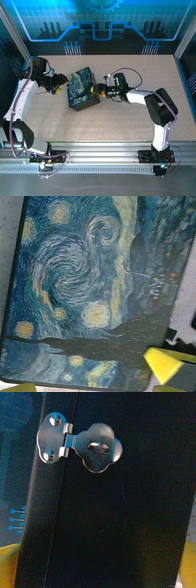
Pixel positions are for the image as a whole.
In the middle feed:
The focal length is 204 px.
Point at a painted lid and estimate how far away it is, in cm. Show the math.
Location: (90, 284)
Endpoints: (11, 272), (175, 301)
Size in pixels = √((175 − 11)² + (301 − 272)²) = 167 px
Physical size ≈ 17.8 cm
Depth = focal length × physical size / size in pixels = 204 × 17.8 / 167 = 21.7 cm
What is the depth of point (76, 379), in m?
0.225
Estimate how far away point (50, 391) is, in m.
0.347
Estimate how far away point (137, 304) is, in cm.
22.4
